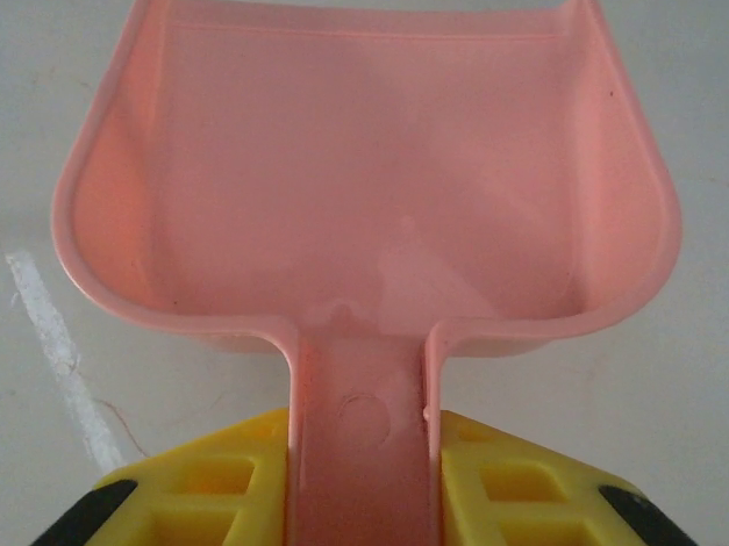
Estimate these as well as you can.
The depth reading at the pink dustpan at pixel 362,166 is 5 inches.
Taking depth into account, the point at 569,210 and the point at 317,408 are 4 inches apart.
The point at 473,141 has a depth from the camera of 5 inches.
